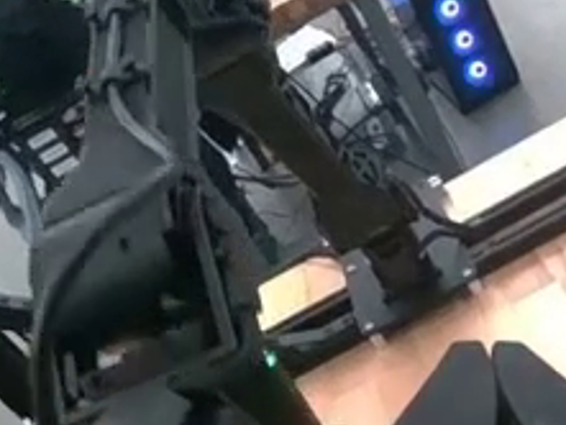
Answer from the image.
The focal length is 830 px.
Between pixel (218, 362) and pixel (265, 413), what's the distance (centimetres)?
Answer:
About 3 cm
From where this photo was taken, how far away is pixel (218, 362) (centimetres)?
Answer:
About 31 cm
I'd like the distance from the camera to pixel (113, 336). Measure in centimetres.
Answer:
About 33 cm
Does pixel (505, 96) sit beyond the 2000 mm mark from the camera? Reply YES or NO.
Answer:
YES
